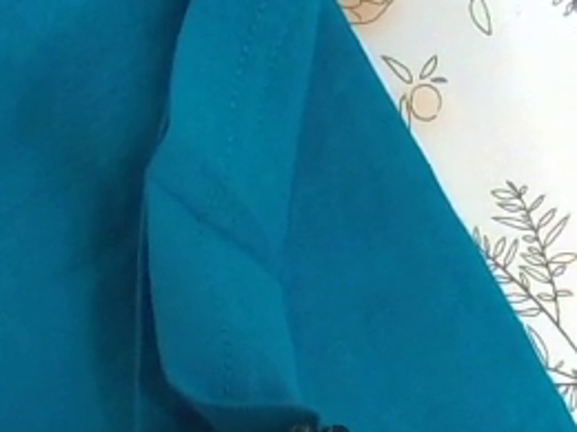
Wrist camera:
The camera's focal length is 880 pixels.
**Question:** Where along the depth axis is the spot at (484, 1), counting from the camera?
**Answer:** 0.198 m.

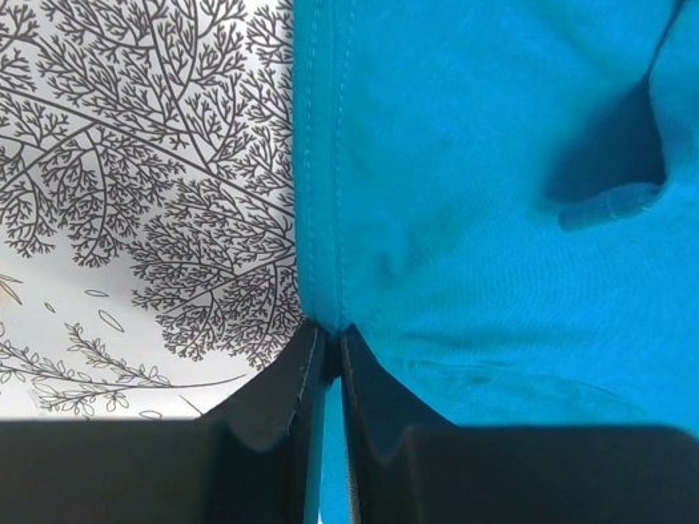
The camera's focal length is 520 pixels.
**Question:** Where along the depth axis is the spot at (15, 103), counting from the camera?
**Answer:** 0.110 m.

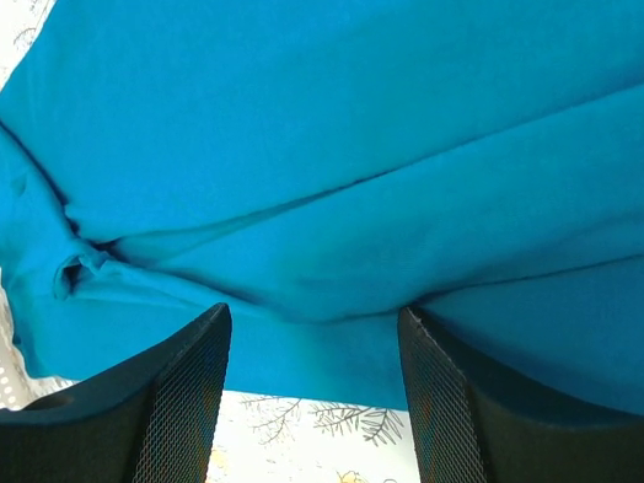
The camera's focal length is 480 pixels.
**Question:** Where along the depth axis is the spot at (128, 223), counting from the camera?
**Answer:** 0.231 m.

